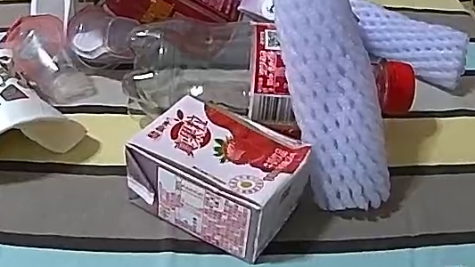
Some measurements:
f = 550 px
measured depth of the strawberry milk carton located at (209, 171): 22.8 centimetres
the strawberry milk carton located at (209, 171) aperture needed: 7.6 centimetres
